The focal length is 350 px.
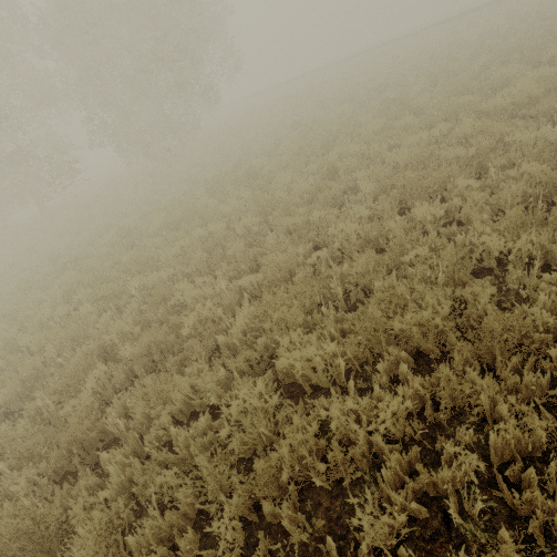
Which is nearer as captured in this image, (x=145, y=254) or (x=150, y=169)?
(x=145, y=254)

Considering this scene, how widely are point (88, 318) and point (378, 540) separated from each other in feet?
23.1

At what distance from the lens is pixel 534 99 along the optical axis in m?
7.79

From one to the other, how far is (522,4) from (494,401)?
27.7 metres

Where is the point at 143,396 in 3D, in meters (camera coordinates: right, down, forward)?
(-1.90, 1.65, 5.21)

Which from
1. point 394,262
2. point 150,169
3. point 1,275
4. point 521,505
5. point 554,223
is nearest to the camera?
point 521,505

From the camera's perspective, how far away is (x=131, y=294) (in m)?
8.30

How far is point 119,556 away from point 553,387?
4.20 metres

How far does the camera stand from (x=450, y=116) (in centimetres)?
919

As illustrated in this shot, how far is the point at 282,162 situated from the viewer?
457 inches

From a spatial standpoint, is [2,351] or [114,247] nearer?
[2,351]

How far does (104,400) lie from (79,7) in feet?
70.1

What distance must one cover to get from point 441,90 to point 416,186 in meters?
6.91

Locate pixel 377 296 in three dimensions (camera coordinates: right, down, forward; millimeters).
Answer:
(1293, 214, 4626)

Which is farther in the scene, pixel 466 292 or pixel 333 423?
pixel 466 292

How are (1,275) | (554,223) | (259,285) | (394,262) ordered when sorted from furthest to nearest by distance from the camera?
(1,275)
(259,285)
(394,262)
(554,223)

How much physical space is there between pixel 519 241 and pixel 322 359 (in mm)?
2762

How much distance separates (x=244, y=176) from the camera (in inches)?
454

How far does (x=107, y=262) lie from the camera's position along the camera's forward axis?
1046 cm

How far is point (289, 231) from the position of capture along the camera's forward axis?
302 inches

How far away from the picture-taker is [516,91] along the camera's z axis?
26.7 ft

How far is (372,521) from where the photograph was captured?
108 inches
